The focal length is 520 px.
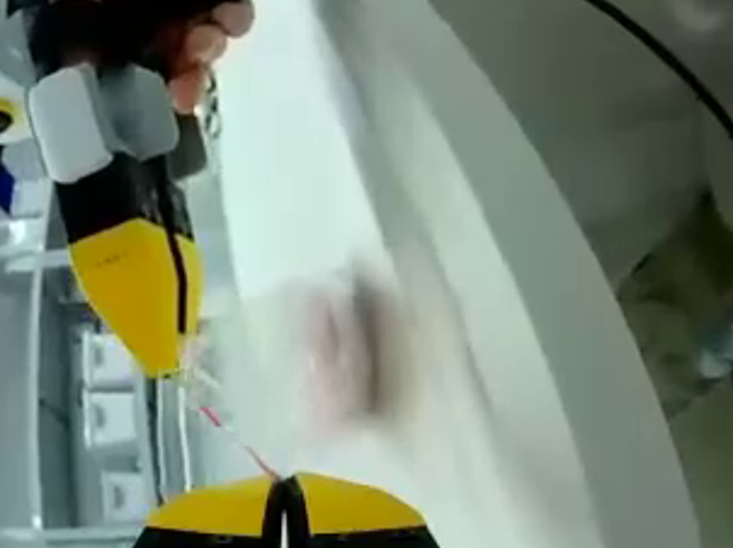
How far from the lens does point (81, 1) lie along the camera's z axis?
14.5cm

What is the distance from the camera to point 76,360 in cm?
273.9

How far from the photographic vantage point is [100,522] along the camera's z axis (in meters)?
2.28

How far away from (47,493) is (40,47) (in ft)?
8.16

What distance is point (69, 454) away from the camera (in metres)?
2.36

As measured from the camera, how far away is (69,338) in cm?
277.6

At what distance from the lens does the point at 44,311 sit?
94.77 inches

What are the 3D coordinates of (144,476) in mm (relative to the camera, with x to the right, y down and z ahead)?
(-986, 953, 2087)

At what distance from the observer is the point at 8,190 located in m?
3.47

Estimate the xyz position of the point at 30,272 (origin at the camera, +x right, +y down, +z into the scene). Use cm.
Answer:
(-203.0, 1.1, 266.2)

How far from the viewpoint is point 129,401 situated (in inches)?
84.84

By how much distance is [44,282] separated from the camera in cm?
248.8

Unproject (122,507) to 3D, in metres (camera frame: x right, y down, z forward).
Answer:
(-1.088, 1.116, 2.030)
